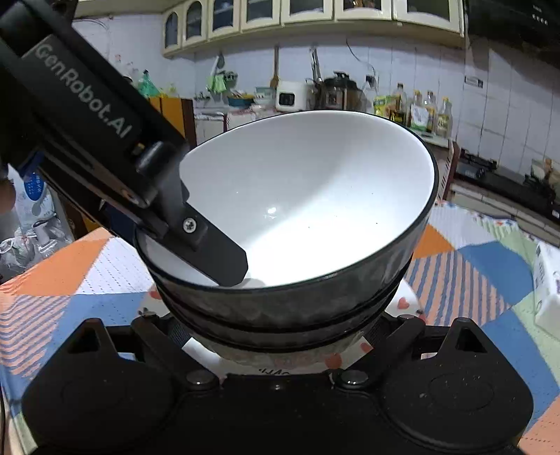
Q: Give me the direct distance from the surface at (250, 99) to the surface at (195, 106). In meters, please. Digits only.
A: 0.841
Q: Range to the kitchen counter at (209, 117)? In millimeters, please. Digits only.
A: 1647
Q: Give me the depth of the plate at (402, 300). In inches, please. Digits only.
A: 7.1
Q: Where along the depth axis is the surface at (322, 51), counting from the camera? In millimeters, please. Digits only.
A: 1376
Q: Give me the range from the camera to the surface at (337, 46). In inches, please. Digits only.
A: 51.3
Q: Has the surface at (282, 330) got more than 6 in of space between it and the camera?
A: no
